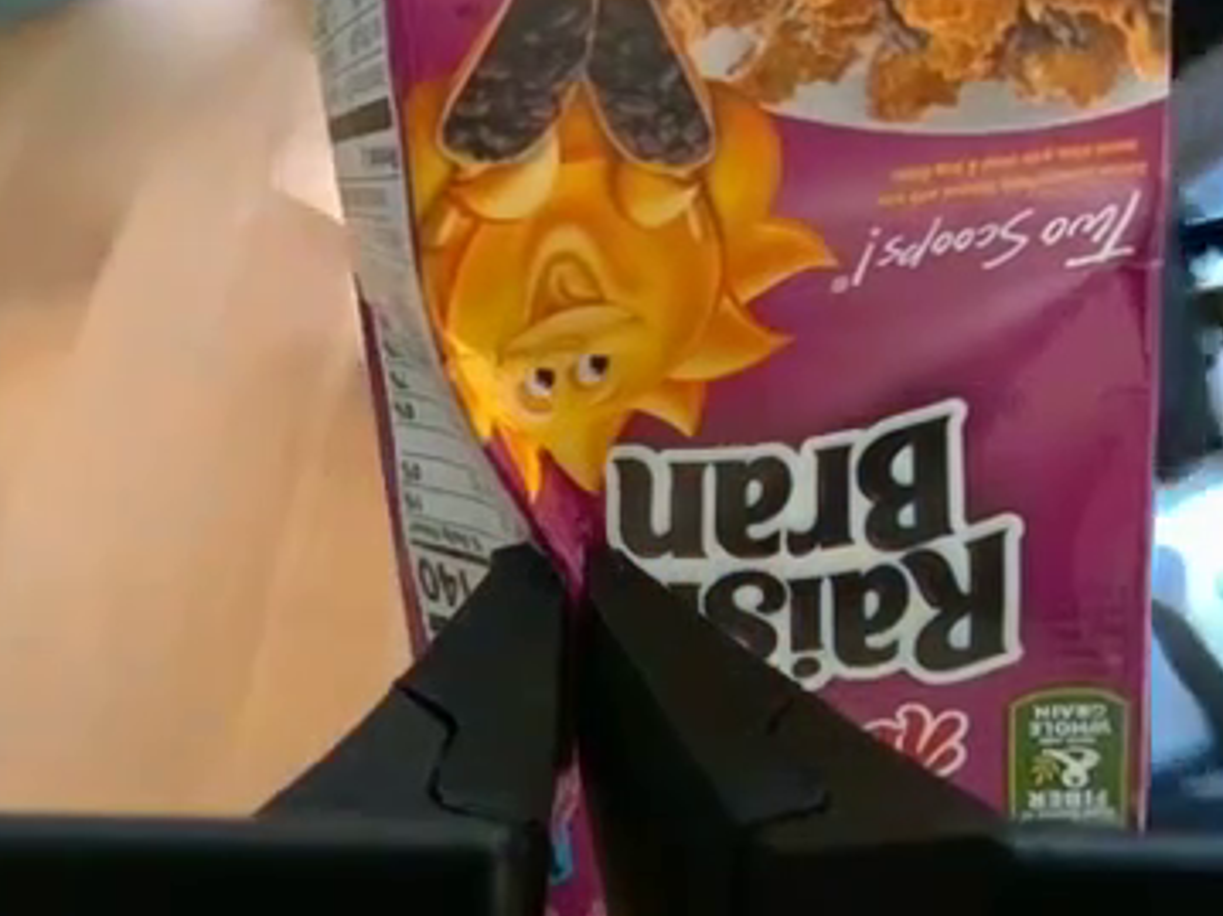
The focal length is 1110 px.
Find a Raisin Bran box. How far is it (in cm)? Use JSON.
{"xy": [740, 22], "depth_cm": 10.4}
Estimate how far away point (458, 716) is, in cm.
7.0
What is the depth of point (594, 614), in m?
0.090
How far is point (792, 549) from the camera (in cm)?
11.4
